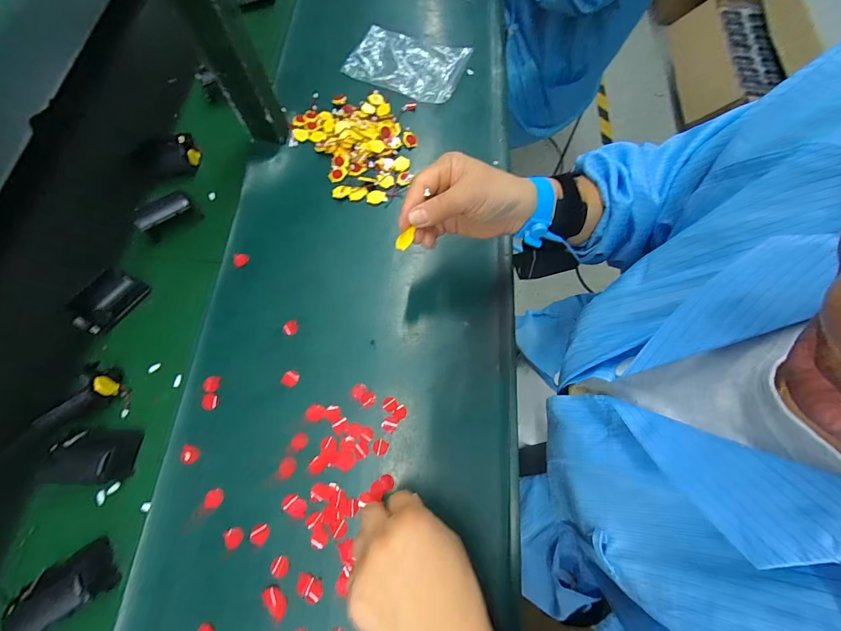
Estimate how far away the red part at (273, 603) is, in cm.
32.3
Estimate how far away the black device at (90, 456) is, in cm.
36.1
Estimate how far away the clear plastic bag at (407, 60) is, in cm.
55.4
